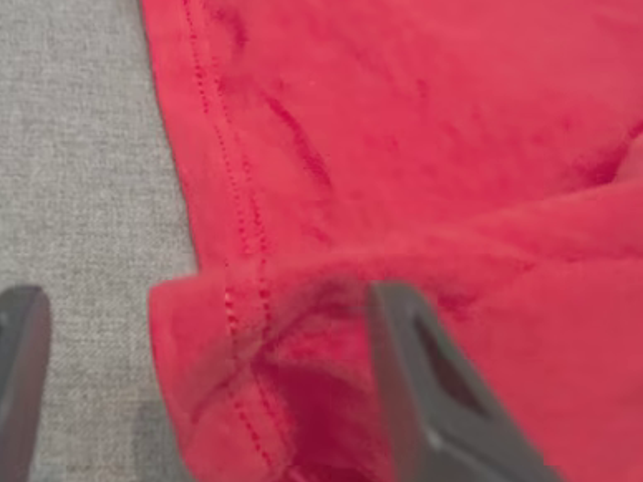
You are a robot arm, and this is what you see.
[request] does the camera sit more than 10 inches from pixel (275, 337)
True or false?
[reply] False.
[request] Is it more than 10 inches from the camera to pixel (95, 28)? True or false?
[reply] False.
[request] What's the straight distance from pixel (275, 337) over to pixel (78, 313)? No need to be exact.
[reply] 2 inches.
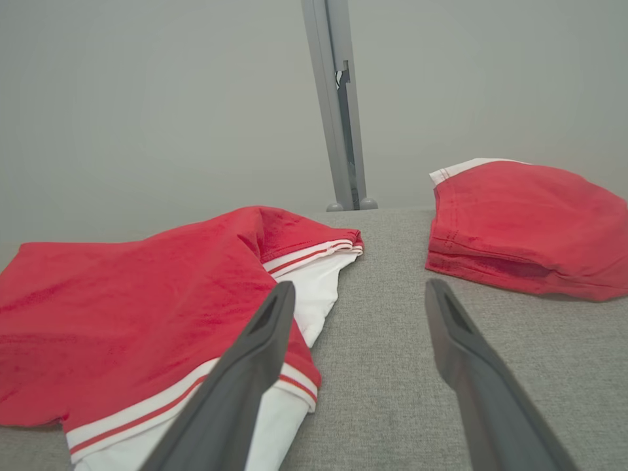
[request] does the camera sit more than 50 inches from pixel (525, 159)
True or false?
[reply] False.
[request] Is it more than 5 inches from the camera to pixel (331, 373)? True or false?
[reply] True.
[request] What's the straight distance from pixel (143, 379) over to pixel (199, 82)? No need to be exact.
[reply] 22 inches.
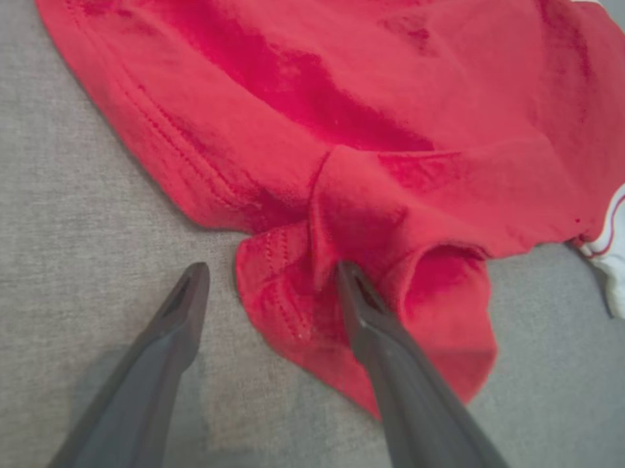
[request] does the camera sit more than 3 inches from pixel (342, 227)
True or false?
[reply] True.
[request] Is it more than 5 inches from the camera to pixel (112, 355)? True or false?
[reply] False.
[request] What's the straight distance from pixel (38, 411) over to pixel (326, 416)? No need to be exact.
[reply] 3 inches.
